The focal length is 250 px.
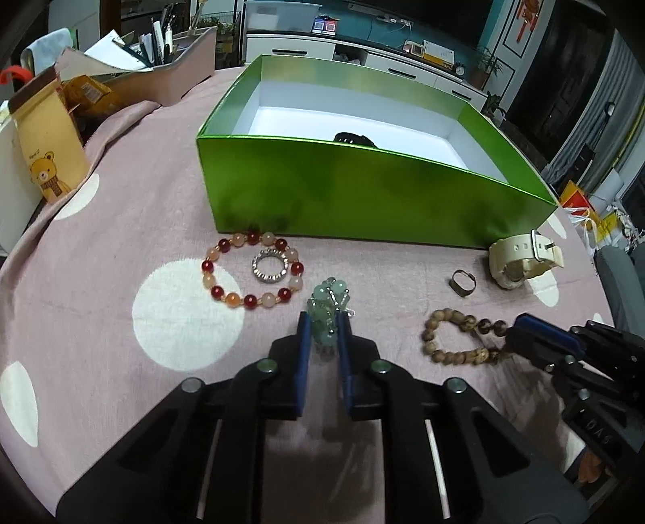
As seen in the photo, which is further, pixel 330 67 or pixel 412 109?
pixel 412 109

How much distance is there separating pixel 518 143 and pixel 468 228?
9.574 ft

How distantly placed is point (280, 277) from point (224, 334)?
0.046 metres

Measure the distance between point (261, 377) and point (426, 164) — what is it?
12.3cm

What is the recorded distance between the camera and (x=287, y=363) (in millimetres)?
83

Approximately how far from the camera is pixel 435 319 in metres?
0.143

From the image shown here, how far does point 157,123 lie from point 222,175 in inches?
8.82

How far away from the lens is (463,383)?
0.063 m

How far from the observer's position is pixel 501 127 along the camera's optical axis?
2.037m

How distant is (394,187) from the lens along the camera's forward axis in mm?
131

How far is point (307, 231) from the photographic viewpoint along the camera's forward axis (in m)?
0.160

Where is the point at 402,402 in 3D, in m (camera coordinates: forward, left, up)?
(0.061, -0.024, -0.043)

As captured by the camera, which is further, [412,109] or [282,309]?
[412,109]

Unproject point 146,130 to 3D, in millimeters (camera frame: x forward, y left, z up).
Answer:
(214, 213, 150)

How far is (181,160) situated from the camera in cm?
19.1

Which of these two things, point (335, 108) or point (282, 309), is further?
point (335, 108)

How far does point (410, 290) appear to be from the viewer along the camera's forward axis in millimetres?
158
